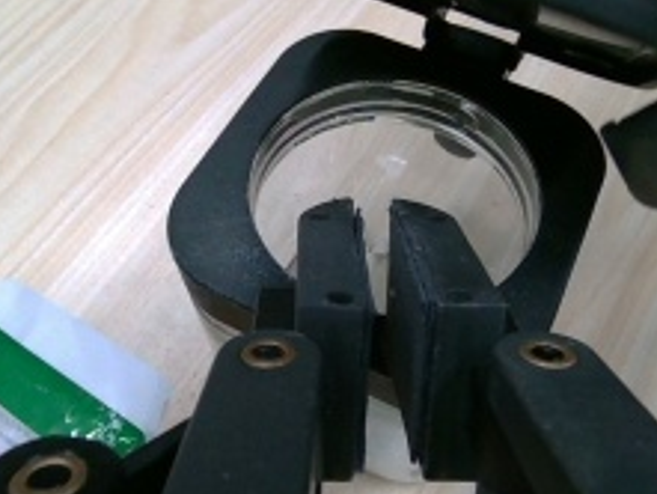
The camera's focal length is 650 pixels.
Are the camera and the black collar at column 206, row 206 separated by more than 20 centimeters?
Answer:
no
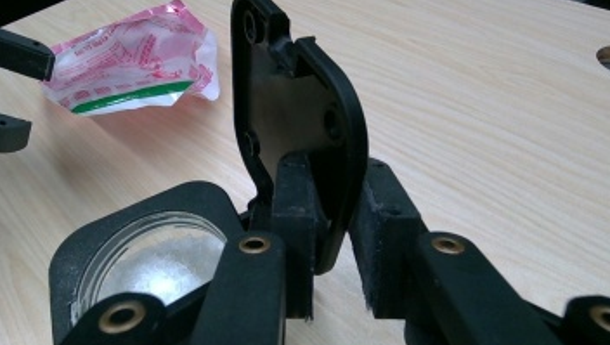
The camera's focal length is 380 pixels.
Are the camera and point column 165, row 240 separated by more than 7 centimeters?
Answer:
yes
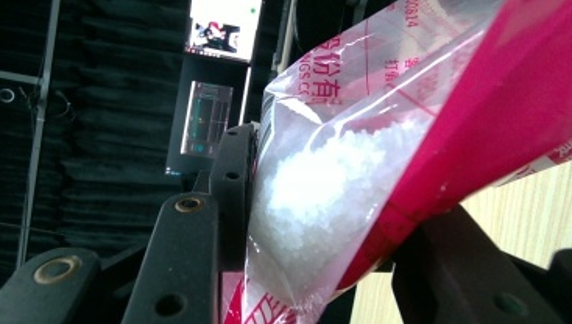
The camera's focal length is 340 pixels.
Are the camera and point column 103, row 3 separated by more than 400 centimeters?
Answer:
no
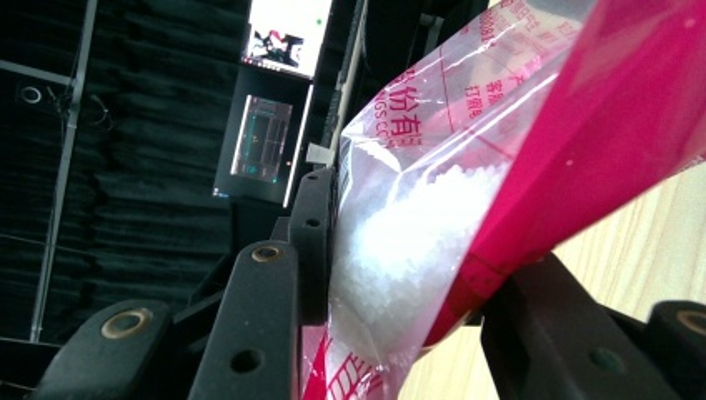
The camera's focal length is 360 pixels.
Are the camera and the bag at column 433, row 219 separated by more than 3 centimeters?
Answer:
yes
